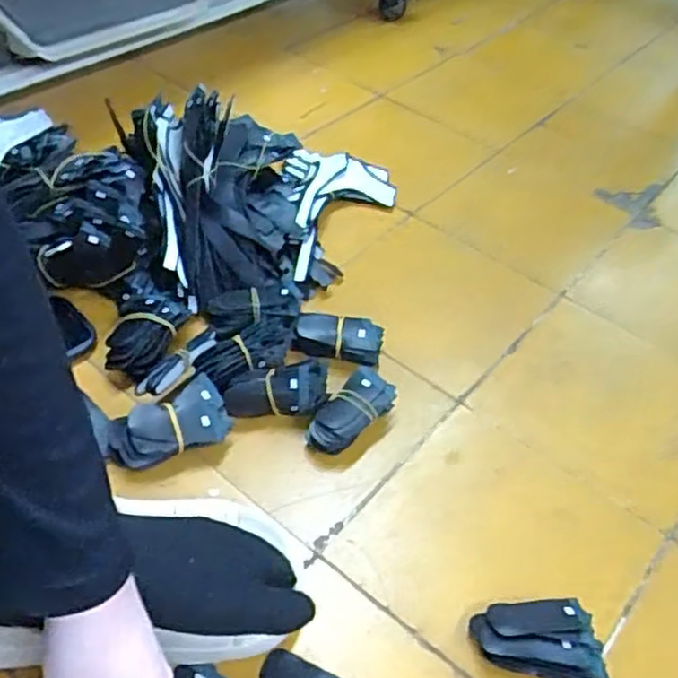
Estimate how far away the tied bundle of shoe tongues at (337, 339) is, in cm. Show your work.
Opposite edges: (292, 329), (382, 345)
Real size ≈ 8.6 cm
Size in the image = √((382 − 292)² + (345 − 329)²) = 91 px
Focal length ≈ 710 px
Depth = focal length × real size / size in the image = 710 × 8.6 / 91 = 67.1 cm
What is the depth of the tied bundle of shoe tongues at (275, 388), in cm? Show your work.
Opposite edges: (224, 404), (327, 383)
Real size ≈ 9.1 cm
Size in the image = √((327 − 224)² + (404 − 383)²) = 105 px
Depth = focal length × real size / size in the image = 710 × 9.1 / 105 = 61.5 cm
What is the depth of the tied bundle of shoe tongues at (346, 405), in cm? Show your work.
Opposite edges: (383, 378), (314, 450)
Real size ≈ 8.6 cm
Size in the image = √((383 − 314)² + (450 − 378)²) = 100 px
Depth = focal length × real size / size in the image = 710 × 8.6 / 100 = 61.1 cm
